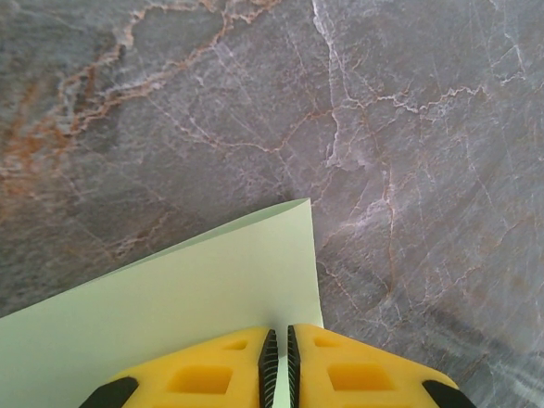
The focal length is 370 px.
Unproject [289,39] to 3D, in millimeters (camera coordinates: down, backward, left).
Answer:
(-34, -75, -4)

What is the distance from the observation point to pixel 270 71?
7.4 cm

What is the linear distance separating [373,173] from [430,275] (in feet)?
0.169

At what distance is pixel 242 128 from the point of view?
0.074 m

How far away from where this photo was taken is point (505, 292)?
0.163m

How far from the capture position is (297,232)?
8.9cm

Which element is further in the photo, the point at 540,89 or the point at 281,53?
the point at 540,89

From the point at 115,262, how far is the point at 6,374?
25 mm

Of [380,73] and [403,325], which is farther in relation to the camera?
[403,325]

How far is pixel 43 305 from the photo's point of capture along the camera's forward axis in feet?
0.204

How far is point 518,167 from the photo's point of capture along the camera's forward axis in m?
0.140

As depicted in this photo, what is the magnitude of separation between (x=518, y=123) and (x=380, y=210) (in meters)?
0.073

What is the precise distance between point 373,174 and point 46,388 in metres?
0.086

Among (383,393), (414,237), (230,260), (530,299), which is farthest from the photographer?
(530,299)

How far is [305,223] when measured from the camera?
0.089m

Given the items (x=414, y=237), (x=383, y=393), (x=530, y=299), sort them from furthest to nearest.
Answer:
(x=530, y=299), (x=414, y=237), (x=383, y=393)

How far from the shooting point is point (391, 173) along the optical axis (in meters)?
0.101

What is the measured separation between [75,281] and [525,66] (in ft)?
0.493

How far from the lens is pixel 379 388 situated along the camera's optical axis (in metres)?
0.069

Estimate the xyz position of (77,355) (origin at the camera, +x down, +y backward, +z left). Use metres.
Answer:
(0.028, -0.067, 0.036)

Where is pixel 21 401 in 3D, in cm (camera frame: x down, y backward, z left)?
(3.5, -6.4, 4.4)

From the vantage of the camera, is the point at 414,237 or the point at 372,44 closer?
the point at 372,44

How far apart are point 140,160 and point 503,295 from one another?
0.554ft
